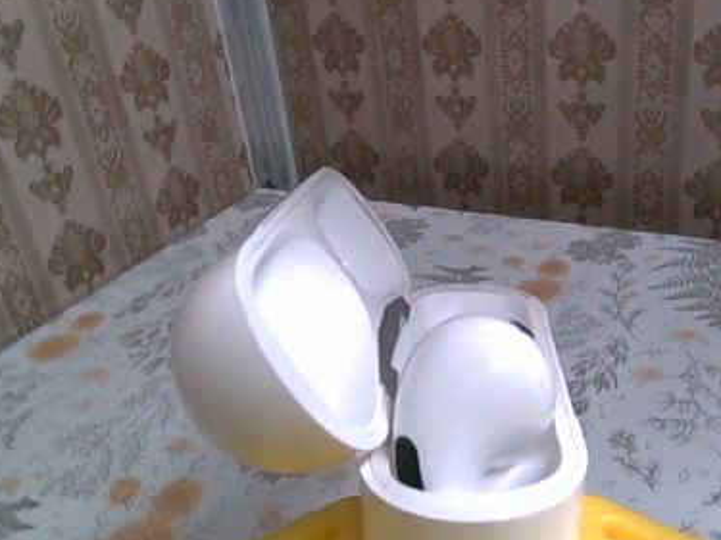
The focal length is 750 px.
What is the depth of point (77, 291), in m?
0.735
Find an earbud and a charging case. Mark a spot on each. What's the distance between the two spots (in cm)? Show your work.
Earbud: at (475, 391), depth ≈ 6.7 cm
Charging case: at (297, 333), depth ≈ 6.7 cm
Gap across the image ≈ 1.7 cm
Depth gap = 6.7 − 6.7 = 0.0 cm
Distance = √(gap across the image² + depth gap²) = √(1.7² + 0.0²) = 1.7 cm
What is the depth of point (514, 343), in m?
0.068
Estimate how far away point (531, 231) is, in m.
0.746
